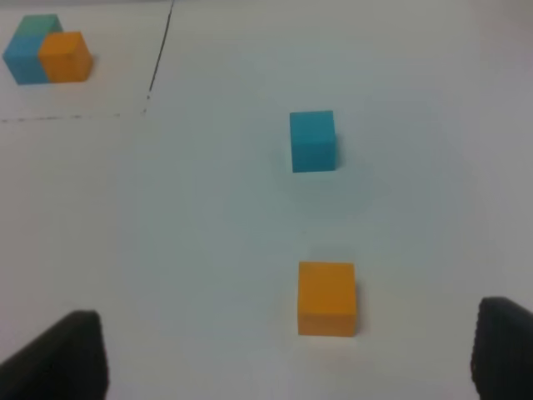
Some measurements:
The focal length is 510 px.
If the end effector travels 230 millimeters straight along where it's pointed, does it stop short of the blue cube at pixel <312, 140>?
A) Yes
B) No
A) Yes
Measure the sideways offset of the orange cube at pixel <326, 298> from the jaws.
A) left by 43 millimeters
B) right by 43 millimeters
B) right by 43 millimeters
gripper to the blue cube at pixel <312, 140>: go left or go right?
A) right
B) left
A) right
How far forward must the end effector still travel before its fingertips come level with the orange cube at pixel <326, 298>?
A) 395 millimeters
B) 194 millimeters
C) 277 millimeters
B) 194 millimeters
